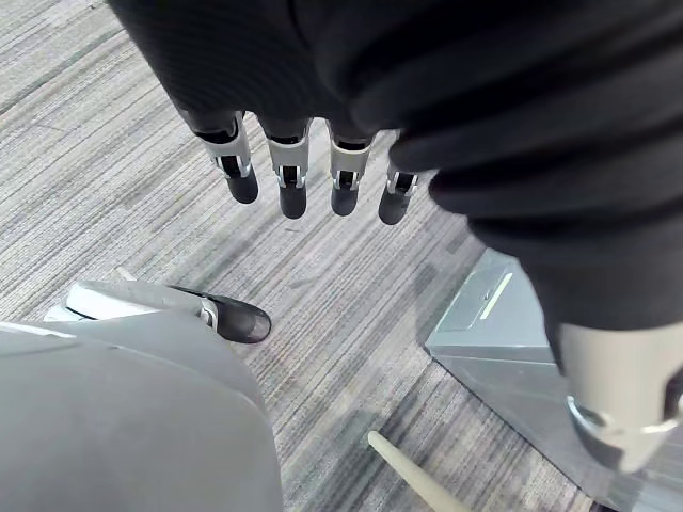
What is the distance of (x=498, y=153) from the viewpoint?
2.06 inches

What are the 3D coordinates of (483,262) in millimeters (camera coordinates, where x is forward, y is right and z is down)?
(620, 255, -6)

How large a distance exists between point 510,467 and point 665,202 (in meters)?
0.72

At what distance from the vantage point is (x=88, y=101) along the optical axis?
58.3cm

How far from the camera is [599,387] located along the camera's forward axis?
94 mm

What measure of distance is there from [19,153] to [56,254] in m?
0.20

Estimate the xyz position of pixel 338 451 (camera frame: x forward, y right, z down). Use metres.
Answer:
(0.546, -0.021, 0.313)

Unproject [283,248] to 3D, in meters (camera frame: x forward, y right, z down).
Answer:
(0.592, -0.124, -0.033)

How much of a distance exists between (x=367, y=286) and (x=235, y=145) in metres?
0.50

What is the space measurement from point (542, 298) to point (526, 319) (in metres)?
0.35

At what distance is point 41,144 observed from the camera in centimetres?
55.1

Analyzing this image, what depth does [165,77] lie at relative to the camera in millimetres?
75

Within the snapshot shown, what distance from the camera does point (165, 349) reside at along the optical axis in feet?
0.66

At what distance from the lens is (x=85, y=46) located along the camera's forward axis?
60.6 centimetres

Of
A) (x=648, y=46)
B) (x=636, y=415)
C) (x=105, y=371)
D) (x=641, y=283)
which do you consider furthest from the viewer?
(x=105, y=371)

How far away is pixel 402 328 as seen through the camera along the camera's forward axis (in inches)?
24.22

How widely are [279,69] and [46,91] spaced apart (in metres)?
0.79

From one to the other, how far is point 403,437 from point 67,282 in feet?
2.01

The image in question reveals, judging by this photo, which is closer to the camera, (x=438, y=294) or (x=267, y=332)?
(x=267, y=332)

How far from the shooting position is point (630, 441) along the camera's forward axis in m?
0.10

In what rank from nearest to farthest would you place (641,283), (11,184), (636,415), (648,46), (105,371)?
(648,46), (641,283), (636,415), (105,371), (11,184)

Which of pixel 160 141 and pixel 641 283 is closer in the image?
pixel 641 283

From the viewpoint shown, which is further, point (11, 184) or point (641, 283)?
point (11, 184)
